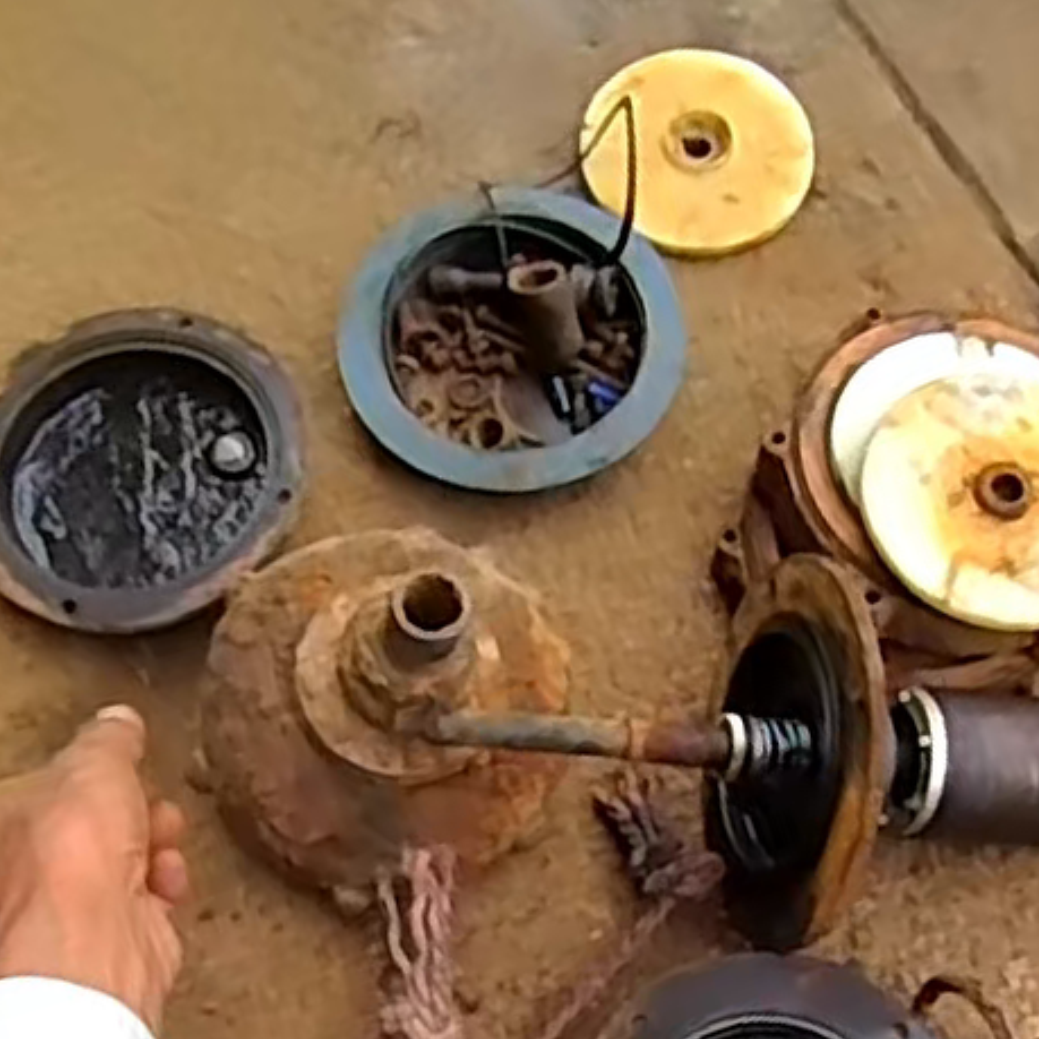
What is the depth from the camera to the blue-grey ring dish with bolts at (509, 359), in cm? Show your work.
Edge pixels: (335, 340), (686, 340)
Physical span parallel to the image plane ≈ 16.1 cm
Span in the image = 686 − 335 = 351 px
Focal length ≈ 1400 px
Distance from the camera = focal length × physical span / span in the image = 1400 × 16.1 / 351 = 64.2 cm
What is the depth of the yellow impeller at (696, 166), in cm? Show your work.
Edge pixels: (577, 153), (816, 153)
Physical span parallel to the image plane ≈ 11.9 cm
Span in the image = 816 − 577 = 239 px
Distance from the camera = focal length × physical span / span in the image = 1400 × 11.9 / 239 = 69.7 cm
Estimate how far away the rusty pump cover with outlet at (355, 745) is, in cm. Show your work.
Edge pixels: (364, 530), (364, 908)
Physical span parallel to the image plane ≈ 14.2 cm
Span in the image = 908 − 530 = 378 px
Distance from the camera = focal length × physical span / span in the image = 1400 × 14.2 / 378 = 52.6 cm
